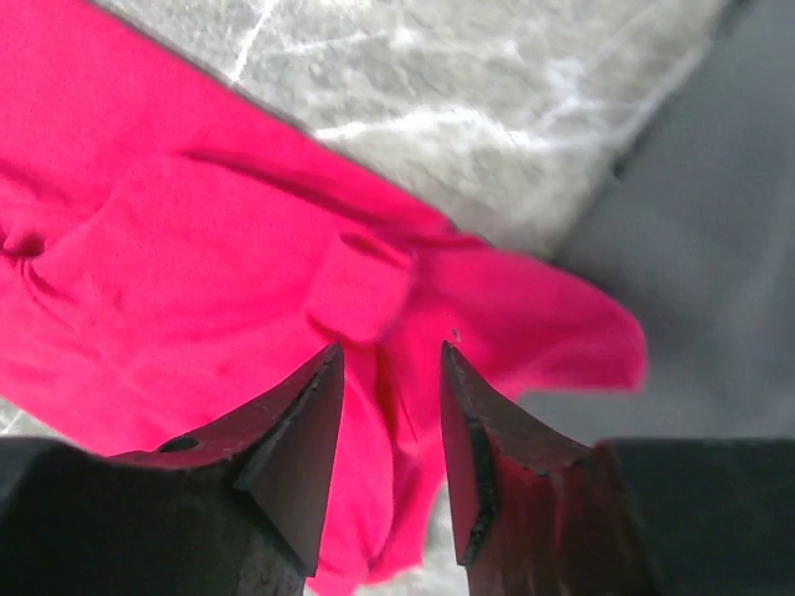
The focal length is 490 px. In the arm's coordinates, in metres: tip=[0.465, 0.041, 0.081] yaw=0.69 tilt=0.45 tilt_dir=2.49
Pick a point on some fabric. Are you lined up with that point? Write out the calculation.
Fabric: pixel (686, 239)
Where the gripper would land: (403, 308)
Offset right in the image ~ 0.093 m
Offset up in the image ~ 0.030 m
Image right, in the arm's axes = (cos(yaw), sin(yaw)) = (cos(0.69), sin(0.69)) = (0.771, 0.637)
Image up, in the arm's axes = (-sin(yaw), cos(yaw)) = (-0.637, 0.771)
Move = offset right * image right + offset up * image up = 0.093 * (0.771, 0.637) + 0.030 * (-0.637, 0.771) = (0.053, 0.082) m
Goal = tip + move = (0.465, 0.041) + (0.053, 0.082) = (0.518, 0.123) m
Distance to move = sqrt(0.053**2 + 0.082**2) = 0.098 m
Lined up (within 0.02 m)? 0.098 >= 0.02, so no
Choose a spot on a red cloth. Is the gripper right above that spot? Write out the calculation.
Red cloth: pixel (191, 247)
Where the gripper would land: (403, 308)
Offset right in the image ~ -0.087 m
Offset up in the image ~ 0.016 m
Image right, in the arm's axes = (cos(yaw), sin(yaw)) = (cos(0.69), sin(0.69)) = (0.771, 0.637)
Image up, in the arm's axes = (-sin(yaw), cos(yaw)) = (-0.637, 0.771)
Move = offset right * image right + offset up * image up = -0.087 * (0.771, 0.637) + 0.016 * (-0.637, 0.771) = (-0.077, -0.043) m
Goal = tip + move = (0.465, 0.041) + (-0.077, -0.043) = (0.388, -0.002) m
Distance to move = sqrt((-0.077)**2 + (-0.043)**2) = 0.088 m
Lined up (within 0.02 m)? 0.088 >= 0.02, so no
